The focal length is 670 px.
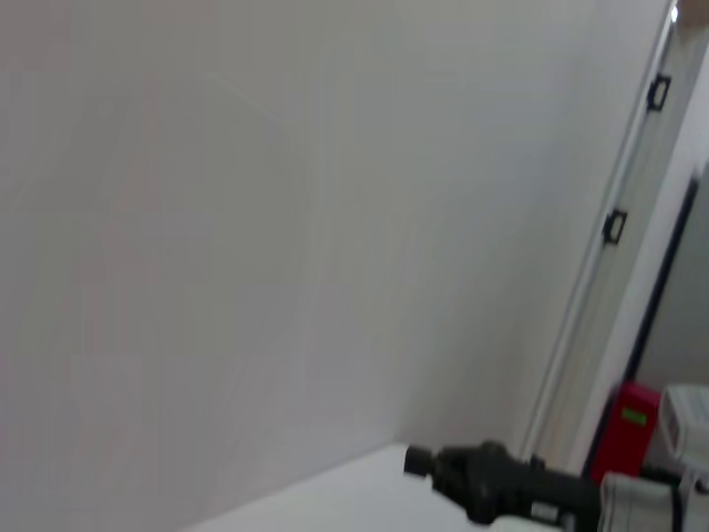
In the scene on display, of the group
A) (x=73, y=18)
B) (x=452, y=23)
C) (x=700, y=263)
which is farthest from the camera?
(x=700, y=263)

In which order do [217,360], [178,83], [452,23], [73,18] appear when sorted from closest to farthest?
[73,18], [178,83], [217,360], [452,23]

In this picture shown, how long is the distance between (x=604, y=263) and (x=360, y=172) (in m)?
0.824

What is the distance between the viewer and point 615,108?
48.91 inches

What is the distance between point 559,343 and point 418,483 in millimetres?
676

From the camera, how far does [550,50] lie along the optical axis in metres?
0.909

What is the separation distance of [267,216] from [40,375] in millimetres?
205

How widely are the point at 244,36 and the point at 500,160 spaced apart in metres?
0.485

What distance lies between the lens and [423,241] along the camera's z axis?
765 millimetres

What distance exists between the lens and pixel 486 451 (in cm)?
50.4

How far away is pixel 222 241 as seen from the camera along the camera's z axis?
0.499 meters

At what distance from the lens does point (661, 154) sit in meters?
1.212

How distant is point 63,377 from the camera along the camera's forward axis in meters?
0.417

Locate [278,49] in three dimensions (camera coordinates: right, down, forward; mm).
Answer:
(-50, -162, 501)

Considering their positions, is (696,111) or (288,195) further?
(696,111)

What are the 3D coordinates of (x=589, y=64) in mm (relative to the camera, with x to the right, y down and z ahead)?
(378, -317, 1061)

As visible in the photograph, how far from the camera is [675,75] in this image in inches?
46.87

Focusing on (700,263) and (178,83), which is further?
(700,263)

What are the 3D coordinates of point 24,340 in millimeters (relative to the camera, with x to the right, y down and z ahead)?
(-185, 42, 392)

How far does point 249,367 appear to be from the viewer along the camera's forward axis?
1.860 feet

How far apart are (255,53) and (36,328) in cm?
23.8

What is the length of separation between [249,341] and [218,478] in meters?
0.120

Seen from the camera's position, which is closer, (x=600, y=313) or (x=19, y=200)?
(x=19, y=200)
